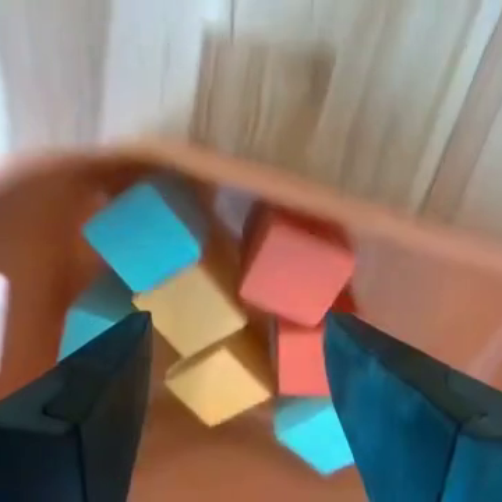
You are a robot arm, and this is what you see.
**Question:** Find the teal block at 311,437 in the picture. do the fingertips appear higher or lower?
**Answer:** higher

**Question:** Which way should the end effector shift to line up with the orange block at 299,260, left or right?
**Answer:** right

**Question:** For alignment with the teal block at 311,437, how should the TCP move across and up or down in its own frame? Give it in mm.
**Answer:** 34 right and 75 down

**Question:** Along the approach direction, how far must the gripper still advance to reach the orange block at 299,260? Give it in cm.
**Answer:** 4.1

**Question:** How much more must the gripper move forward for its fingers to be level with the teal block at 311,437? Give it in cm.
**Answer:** 4.8

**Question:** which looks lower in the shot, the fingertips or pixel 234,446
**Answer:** pixel 234,446

